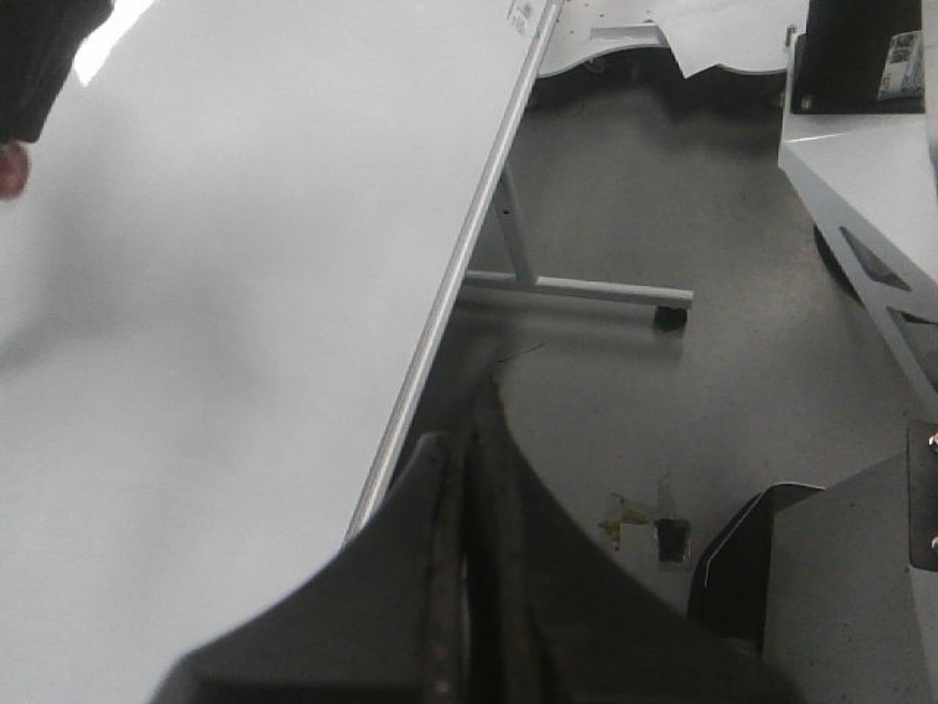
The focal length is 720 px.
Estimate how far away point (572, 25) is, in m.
1.620
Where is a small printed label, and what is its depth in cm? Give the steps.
Pixel: (903, 74)
Opposite edges: (901, 34), (901, 97)
Apparent size = 97 − 34 = 63 px
Actual size ≈ 3.9 cm
Depth = focal length × actual size / apparent size = 720 × 3.9 / 63 = 44.6 cm
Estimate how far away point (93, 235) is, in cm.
40.7
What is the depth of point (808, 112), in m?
0.476
